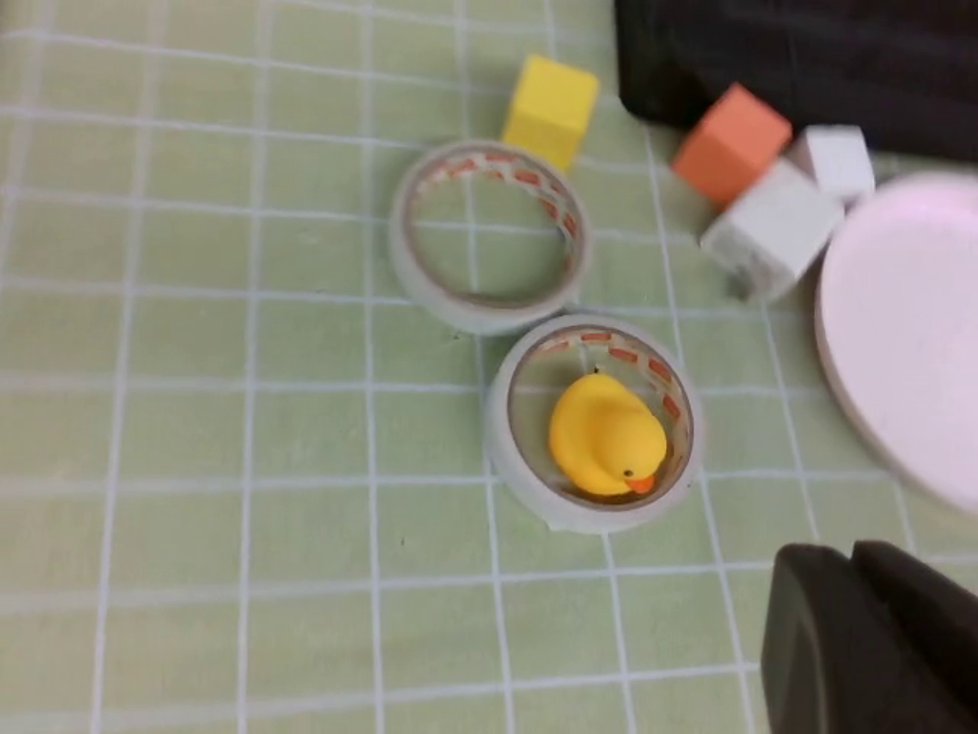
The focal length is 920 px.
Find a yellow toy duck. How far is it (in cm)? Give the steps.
Pixel: (608, 444)
Opposite edges: (561, 395), (652, 486)
Apparent span = √((652 − 561)² + (486 − 395)²) = 129 px
Physical span ≈ 5.2 cm
Depth = focal length × physical span / apparent span = 920 × 5.2 / 129 = 37.1 cm
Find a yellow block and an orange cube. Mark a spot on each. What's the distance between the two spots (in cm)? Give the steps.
Yellow block: pixel (555, 98), depth ≈ 41.6 cm
Orange cube: pixel (738, 138), depth ≈ 43.5 cm
Difference in the image plane ≈ 8.8 cm
Depth difference = 43.5 − 41.6 = 1.9 cm
Straight-line distance = √(difference in the image plane² + depth difference²) = √(8.8² + 1.9²) = 9.0 cm
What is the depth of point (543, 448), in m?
0.384
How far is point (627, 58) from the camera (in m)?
0.474
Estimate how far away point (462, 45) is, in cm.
46.8
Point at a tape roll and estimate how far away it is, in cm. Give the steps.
Pixel: (469, 312)
Opposite edges: (396, 195), (581, 281)
Apparent span = √((581 − 396)² + (281 − 195)²) = 204 px
Physical span ≈ 8.9 cm
Depth = focal length × physical span / apparent span = 920 × 8.9 / 204 = 40.1 cm
